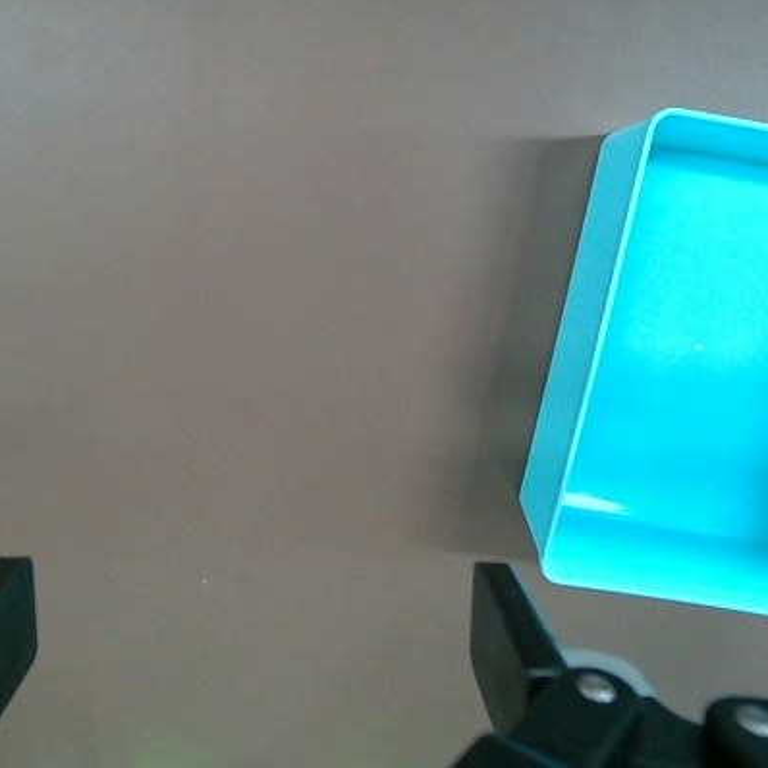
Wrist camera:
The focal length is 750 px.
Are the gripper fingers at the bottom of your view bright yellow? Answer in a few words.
No, they are black.
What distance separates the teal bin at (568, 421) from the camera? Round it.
50 cm
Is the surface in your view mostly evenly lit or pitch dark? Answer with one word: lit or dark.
Lit
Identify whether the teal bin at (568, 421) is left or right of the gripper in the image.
Right
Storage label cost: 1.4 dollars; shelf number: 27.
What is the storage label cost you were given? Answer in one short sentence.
The storage label cost is 1.4 dollars.
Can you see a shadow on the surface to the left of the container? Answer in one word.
Yes
